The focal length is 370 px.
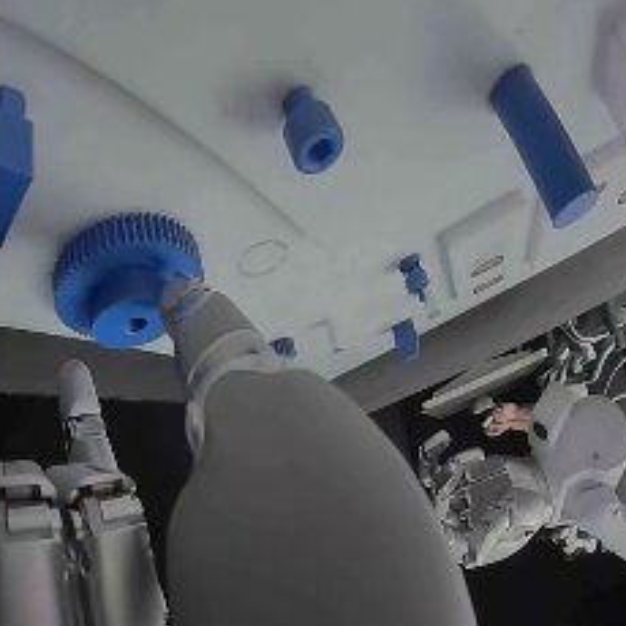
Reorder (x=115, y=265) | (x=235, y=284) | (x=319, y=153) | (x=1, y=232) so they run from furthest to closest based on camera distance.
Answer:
(x=235, y=284), (x=115, y=265), (x=319, y=153), (x=1, y=232)

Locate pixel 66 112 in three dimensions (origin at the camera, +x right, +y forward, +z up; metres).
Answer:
(-0.058, 0.077, 0.045)

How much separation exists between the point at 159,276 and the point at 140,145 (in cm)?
4.2

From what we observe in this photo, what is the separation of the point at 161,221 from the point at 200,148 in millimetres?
27

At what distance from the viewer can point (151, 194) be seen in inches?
4.47

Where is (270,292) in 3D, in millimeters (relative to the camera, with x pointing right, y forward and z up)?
(-22, 202, 9)

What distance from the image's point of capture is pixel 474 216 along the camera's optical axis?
8.21 inches

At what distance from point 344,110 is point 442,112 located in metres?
0.04

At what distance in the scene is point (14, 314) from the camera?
4.71 inches

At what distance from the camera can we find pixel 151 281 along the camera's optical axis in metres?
0.12

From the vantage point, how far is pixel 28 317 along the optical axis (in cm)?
12.6

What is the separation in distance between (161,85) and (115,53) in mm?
13

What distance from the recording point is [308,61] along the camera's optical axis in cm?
8.6

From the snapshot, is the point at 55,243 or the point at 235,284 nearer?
the point at 55,243

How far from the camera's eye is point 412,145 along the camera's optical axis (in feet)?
0.42

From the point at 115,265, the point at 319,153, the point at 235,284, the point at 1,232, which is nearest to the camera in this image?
the point at 1,232

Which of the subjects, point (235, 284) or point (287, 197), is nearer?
point (287, 197)

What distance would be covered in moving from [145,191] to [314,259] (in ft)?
0.31

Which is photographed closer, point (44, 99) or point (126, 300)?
point (44, 99)

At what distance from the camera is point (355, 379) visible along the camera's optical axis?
0.47 m

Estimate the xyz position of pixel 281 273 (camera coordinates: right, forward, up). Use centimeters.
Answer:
(-1.5, 18.9, 1.6)

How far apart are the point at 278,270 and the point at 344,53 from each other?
10.8 cm

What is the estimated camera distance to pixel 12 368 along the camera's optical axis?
0.15m
